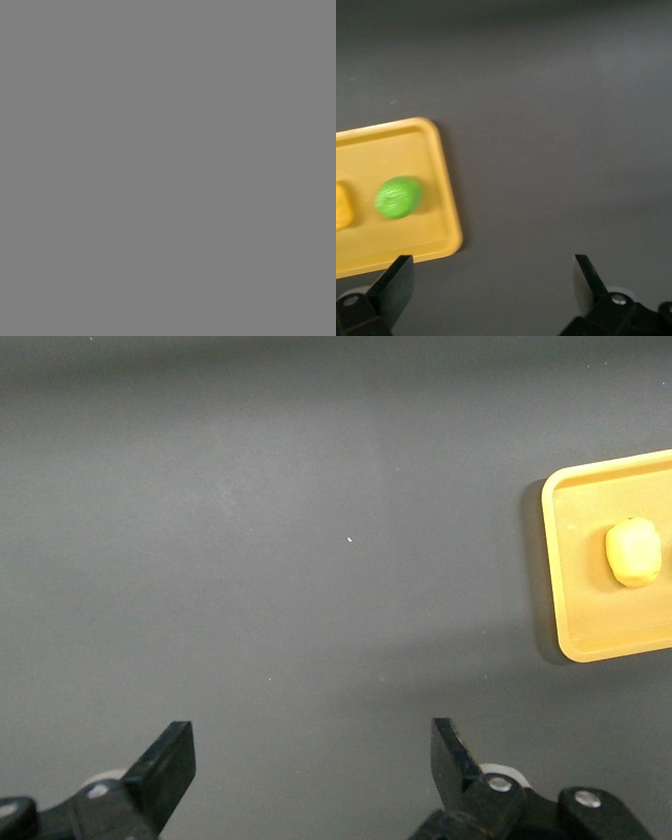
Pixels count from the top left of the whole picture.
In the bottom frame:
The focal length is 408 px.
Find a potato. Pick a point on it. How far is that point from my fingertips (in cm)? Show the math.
Where the fingertips would meet: pixel (313, 746), depth ≈ 16.4 cm
Potato: pixel (633, 551), depth ≈ 52.0 cm
Forward = object depth - fingertip depth = 52.0 - 16.4 = 35.6 cm
Right of the fingertips ≈ 39.0 cm
Down from the fingertips ≈ -11.5 cm
Total distance = √(forward² + right² + down²) = √(35.6² + 39.0² + (-11.5)²) = 54.0 cm
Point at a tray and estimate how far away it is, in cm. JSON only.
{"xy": [584, 608], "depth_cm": 57.0}
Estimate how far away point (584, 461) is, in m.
0.553
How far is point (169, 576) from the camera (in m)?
0.560
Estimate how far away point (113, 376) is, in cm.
53.3
